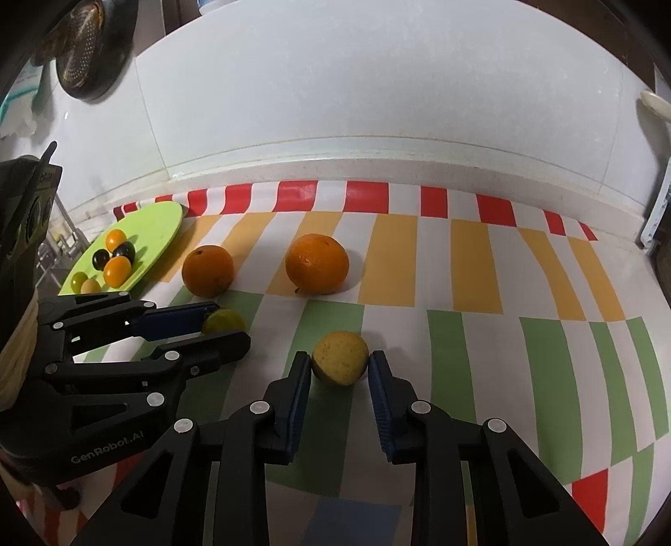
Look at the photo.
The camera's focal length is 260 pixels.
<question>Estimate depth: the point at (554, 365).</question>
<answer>0.117 m from the camera.</answer>
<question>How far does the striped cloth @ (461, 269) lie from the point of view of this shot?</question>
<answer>It's roughly 0.178 m from the lens.</answer>
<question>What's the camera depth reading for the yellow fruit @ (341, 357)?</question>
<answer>Approximately 0.111 m.</answer>
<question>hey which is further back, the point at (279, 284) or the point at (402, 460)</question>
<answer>I think the point at (279, 284).</answer>
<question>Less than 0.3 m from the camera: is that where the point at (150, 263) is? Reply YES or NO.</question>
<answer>YES</answer>
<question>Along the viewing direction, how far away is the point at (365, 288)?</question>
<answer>0.174 m or so.</answer>
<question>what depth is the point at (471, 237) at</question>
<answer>That's 0.201 m.</answer>
